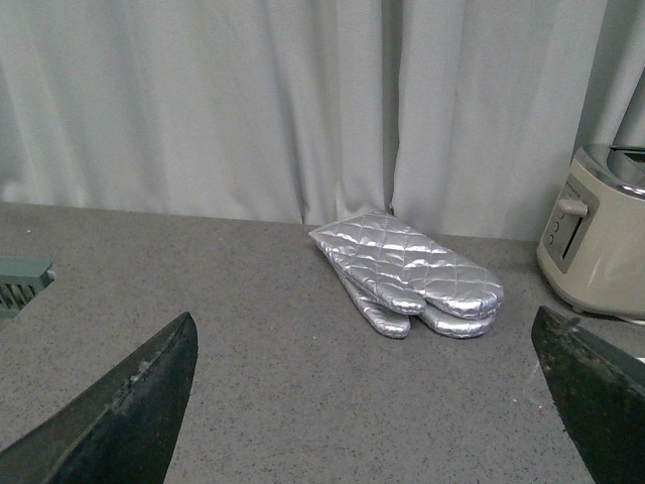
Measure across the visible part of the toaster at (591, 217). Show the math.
True size ≈ 22.1 cm
Edges: (591, 144), (591, 312)
Apparent size = 312 - 144 = 168 px
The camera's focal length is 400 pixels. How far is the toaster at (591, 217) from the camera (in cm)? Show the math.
Distance from the camera = focal length · true size / apparent size = 400 · 22.1 / 168 = 52.6 cm
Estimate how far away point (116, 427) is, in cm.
6.6
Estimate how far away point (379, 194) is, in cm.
66.2
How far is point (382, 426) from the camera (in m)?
0.387
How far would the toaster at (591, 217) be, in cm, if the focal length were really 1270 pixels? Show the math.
Distance from the camera = focal length · true size / apparent size = 1270 · 22.1 / 168 = 167.1 cm
